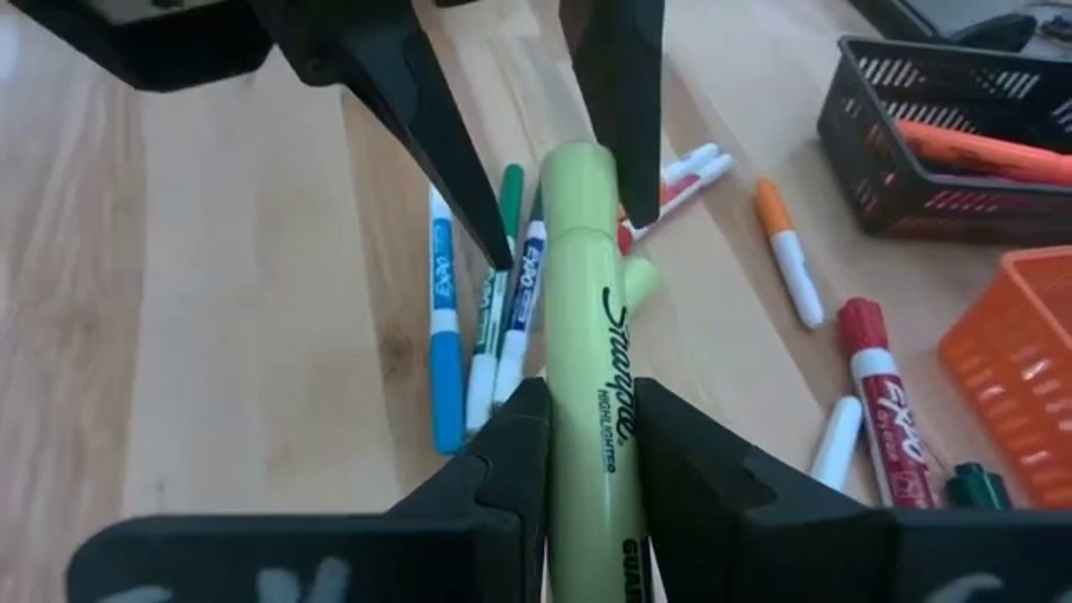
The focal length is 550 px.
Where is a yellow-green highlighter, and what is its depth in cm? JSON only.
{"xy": [597, 538], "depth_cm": 8.3}
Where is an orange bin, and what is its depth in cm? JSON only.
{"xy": [1007, 344], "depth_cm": 21.5}
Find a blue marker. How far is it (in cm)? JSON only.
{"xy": [444, 345], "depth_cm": 21.1}
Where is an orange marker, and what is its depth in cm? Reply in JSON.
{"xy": [1029, 164], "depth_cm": 29.2}
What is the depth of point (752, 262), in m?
0.268
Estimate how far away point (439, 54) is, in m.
0.324
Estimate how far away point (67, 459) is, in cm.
18.0
